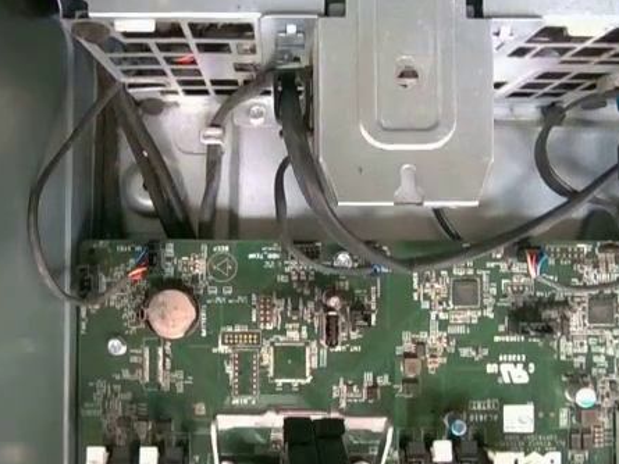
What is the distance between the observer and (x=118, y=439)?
0.740ft

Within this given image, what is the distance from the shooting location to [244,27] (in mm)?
162

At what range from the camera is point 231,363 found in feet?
0.75

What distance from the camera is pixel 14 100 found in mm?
174

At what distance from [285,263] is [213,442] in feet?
0.26

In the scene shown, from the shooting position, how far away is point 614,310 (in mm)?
240

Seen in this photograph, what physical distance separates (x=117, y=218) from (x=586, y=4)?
19.4 centimetres

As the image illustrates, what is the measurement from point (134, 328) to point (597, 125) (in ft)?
0.74

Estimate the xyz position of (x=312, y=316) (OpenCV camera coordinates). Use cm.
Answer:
(0.1, 3.5, 23.2)

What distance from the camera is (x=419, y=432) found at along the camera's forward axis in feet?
0.77

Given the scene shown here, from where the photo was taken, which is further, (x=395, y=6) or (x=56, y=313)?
(x=56, y=313)

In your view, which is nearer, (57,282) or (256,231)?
(57,282)

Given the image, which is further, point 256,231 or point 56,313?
point 256,231

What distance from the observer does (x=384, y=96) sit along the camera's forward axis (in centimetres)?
15.3

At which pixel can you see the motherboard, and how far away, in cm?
(296, 346), 23.2 cm

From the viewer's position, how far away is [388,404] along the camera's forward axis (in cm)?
23.3

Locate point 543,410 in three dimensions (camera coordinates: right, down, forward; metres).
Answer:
(0.098, 0.075, 0.238)

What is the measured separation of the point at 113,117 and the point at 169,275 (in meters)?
0.08
